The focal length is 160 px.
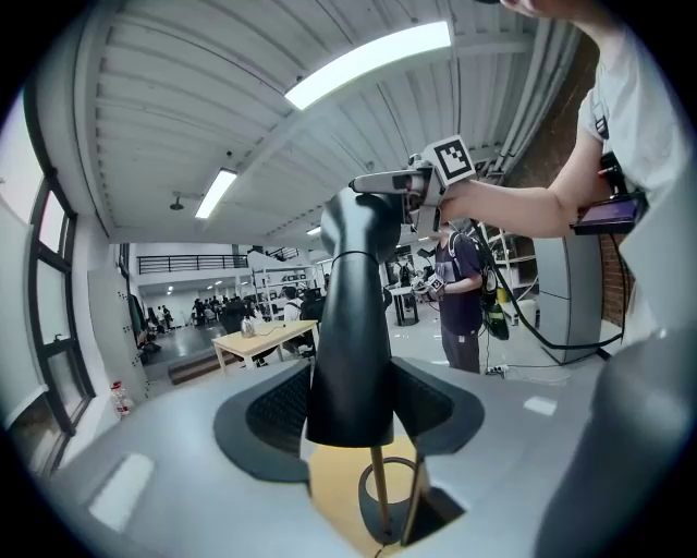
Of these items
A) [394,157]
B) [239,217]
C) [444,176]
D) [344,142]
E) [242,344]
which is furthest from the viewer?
[239,217]

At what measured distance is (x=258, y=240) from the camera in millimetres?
4016

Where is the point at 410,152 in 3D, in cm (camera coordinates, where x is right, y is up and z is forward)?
(93.4, 186.3, 200.6)

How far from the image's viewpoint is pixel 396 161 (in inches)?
88.15

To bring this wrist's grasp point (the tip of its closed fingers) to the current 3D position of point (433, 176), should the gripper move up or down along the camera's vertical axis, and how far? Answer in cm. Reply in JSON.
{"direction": "up", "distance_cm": 20.1}

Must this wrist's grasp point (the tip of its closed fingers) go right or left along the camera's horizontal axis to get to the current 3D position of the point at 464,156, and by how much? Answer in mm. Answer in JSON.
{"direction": "right", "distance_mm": 169}

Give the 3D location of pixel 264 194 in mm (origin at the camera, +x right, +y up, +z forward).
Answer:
(-1422, 1421, 2473)

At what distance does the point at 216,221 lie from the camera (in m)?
2.79

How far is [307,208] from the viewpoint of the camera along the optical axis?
3.40 metres

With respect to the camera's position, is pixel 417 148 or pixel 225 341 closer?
pixel 225 341

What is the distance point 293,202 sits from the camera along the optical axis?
9.825 ft

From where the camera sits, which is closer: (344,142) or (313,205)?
(344,142)

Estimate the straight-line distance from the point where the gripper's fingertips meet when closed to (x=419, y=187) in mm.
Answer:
257

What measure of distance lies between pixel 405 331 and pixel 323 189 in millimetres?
3161

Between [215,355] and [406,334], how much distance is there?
3.88 metres

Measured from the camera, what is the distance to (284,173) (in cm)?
211.4

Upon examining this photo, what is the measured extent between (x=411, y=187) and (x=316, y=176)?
262.6 centimetres

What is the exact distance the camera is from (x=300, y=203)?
3105 mm

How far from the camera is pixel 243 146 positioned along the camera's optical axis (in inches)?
54.85

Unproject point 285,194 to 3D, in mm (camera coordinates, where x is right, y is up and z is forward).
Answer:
(-1099, 1489, 2675)

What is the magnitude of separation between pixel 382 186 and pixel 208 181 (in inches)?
107.56

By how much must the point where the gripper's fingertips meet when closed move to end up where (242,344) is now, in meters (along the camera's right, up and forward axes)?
(-1.021, -0.602, 1.259)

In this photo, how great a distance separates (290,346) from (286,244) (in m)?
2.92

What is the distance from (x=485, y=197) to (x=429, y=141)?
253.5 centimetres

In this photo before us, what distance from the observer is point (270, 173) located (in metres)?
2.03

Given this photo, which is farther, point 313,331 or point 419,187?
point 313,331

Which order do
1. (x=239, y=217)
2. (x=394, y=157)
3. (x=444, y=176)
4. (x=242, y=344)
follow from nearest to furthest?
(x=444, y=176) < (x=242, y=344) < (x=394, y=157) < (x=239, y=217)
